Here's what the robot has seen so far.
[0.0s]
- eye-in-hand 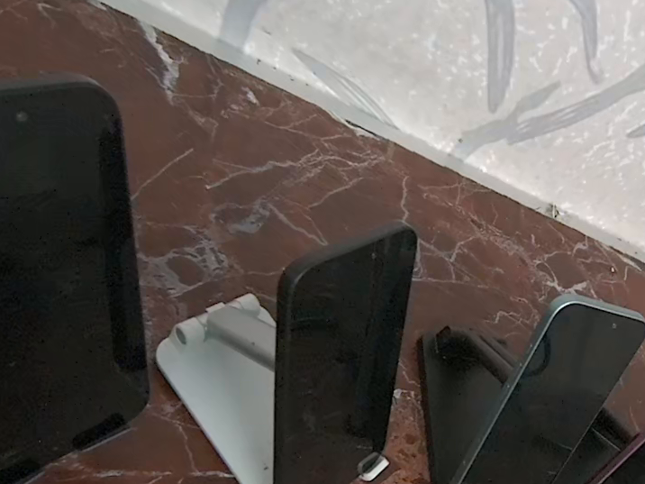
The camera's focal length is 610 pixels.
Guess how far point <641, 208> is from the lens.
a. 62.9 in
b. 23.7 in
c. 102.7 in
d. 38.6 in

b.

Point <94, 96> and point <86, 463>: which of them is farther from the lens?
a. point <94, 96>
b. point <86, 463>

b.

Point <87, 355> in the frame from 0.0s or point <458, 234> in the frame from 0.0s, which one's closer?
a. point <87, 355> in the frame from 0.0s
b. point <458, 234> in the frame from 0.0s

a.

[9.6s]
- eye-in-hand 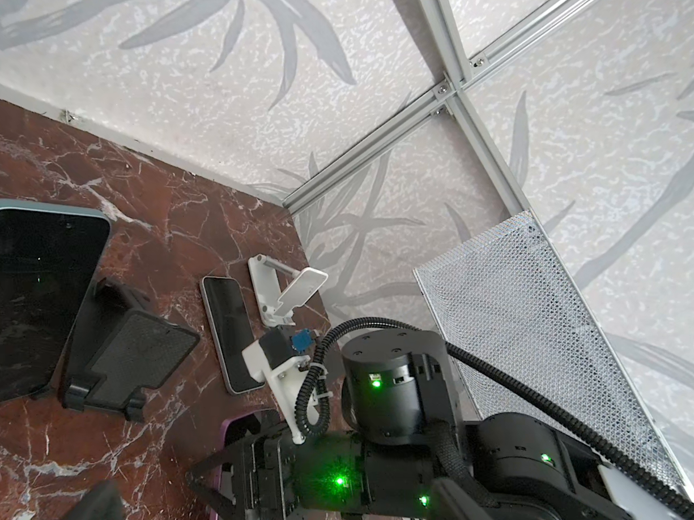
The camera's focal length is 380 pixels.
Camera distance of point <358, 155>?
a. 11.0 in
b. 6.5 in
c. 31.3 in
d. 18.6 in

c.

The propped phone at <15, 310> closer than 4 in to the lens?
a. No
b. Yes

a.

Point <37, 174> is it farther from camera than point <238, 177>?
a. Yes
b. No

b.

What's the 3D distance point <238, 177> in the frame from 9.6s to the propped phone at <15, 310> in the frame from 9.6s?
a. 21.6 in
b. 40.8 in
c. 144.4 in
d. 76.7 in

a.

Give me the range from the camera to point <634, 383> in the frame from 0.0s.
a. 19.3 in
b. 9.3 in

a.

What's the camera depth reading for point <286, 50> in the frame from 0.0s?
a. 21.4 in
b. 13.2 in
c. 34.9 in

a.

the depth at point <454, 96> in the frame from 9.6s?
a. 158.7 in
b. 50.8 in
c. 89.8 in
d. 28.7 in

d.

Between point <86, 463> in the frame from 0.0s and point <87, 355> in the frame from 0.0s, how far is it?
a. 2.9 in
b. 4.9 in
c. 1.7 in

a.

